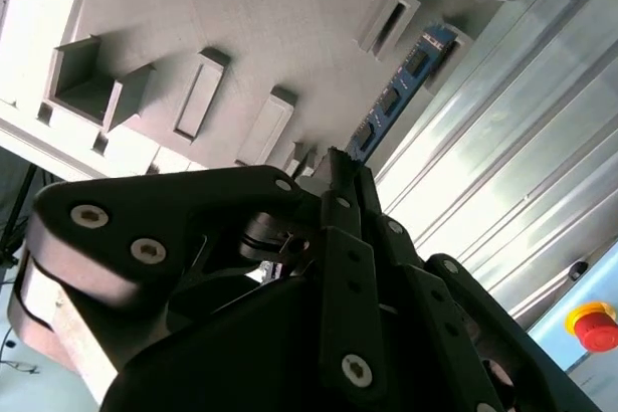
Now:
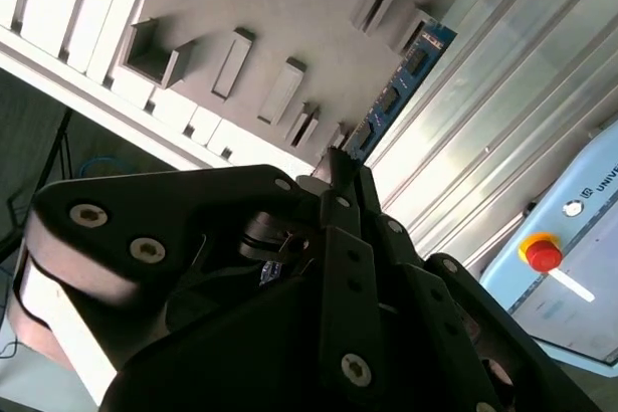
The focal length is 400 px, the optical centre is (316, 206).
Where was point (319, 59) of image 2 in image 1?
[314, 90]
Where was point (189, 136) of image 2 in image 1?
hidden
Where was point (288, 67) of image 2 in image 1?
[274, 100]
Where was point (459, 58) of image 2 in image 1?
[498, 87]
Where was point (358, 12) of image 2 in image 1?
[367, 28]
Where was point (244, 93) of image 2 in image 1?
[217, 132]
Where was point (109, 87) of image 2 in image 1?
[46, 121]
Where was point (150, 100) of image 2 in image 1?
[101, 136]
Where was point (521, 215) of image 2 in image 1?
[566, 272]
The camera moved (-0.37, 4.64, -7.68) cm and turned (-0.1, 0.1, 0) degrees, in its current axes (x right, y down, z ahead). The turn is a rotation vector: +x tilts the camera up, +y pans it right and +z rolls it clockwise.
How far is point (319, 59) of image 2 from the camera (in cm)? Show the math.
Same point in image 1: (314, 90)
Lens distortion: small
Corrected for the turn = (314, 90) rotated by (0.1, -0.1, 0) degrees = (313, 89)
Parallax in y = 89 - 59 = 30 px
Pixels from centre = 89 - 206 = -117 px
Depth = (focal length × move down - pixels from centre × move ahead) / parallax = (400 × 4.64 - (-117) × (-7.68)) / 30 = (1856 - 898.56) / 30 = 957.44 / 30 = 31.9 cm
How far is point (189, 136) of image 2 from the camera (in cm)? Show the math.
Same point in image 1: hidden, so can't triangulate
Depth by eye ≈ 37.4 cm
